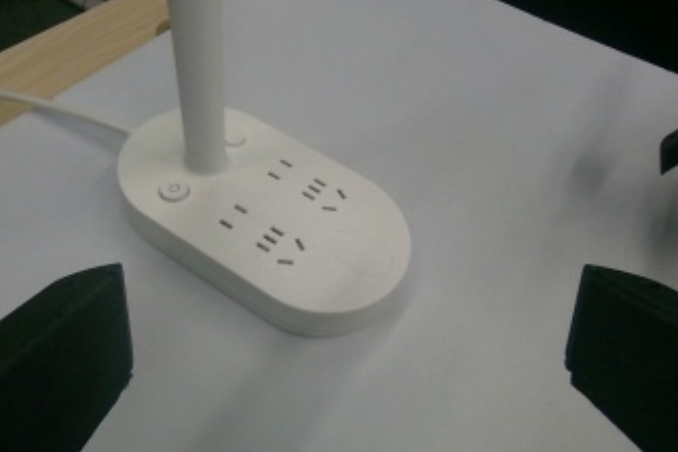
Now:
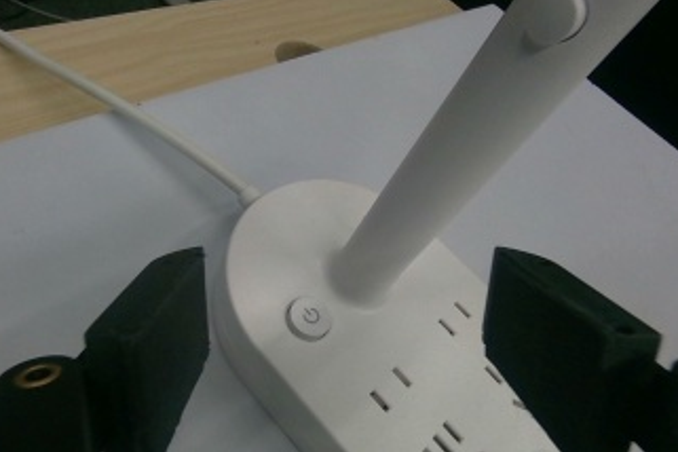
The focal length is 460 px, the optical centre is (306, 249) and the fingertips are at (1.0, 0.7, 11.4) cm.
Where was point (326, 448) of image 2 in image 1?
[194, 256]
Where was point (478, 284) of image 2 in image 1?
[299, 145]
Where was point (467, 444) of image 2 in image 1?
[288, 235]
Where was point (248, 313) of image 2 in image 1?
[133, 195]
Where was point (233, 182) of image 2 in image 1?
[121, 129]
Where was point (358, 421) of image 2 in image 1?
[212, 238]
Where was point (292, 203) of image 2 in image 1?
[157, 130]
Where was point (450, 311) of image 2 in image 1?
[277, 165]
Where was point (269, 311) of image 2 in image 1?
[147, 191]
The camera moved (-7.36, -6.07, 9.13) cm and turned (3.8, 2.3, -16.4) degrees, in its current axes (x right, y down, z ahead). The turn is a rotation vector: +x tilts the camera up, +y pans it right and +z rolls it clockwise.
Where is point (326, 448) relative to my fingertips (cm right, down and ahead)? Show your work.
Same point in image 1: (194, 256)
Lens distortion: small
With the camera's turn undone = (194, 256) rotated by (-3.8, -2.3, 16.4) degrees = (173, 251)
Shift in y = 251 − 448 = -197 px
Pixels from centre = 251 − 249 = 2 px
Depth = (focal length × move down − pixels from centre × move ahead) ÷ shift = (460 × (-6.07) − 2 × 9.13) ÷ (-197) = (-2792.2 − 18.26) ÷ (-197) = -2810.46 ÷ (-197) = 14.3 cm
Right of the camera = (x − centre x) × depth ÷ focal length = (326 − 306) × 14.3 ÷ 460 = 0.6 cm
Down from the camera = (y − centre y) × depth ÷ focal length = (448 − 249) × 14.3 ÷ 460 = 6.2 cm
From the fingertips = (right, down, depth) − fingertips = (0.6, 6.2, 14.3) − (1.0, 0.7, 11.4) = (-0.4, 5.5, 2.9) cm
Between the fingers? no
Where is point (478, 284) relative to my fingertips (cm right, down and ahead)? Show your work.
Same point in image 1: (299, 145)
Lens distortion: small
With the camera's turn undone = (299, 145) rotated by (-3.8, -2.3, 16.4) degrees = (306, 176)
Shift in x = 306 − 478 = -172 px
Pixels from centre = 306 − 306 = 0 px
Depth = (focal length × move right − pixels from centre × move ahead) ÷ shift = (460 × (-7.36) − 0 × 9.13) ÷ (-172) = (-3385.6 − 0) ÷ (-172) = -3385.6 ÷ (-172) = 19.7 cm
Right of the camera = (x − centre x) × depth ÷ focal length = (478 − 306) × 19.7 ÷ 460 = 7.4 cm
Down from the camera = (y − centre y) × depth ÷ focal length = (284 − 249) × 19.7 ÷ 460 = 1.5 cm
From the fingertips = (right, down, depth) − fingertips = (7.4, 1.5, 19.7) − (1.0, 0.7, 11.4) = (6.4, 0.8, 8.3) cm
Between the fingers? no
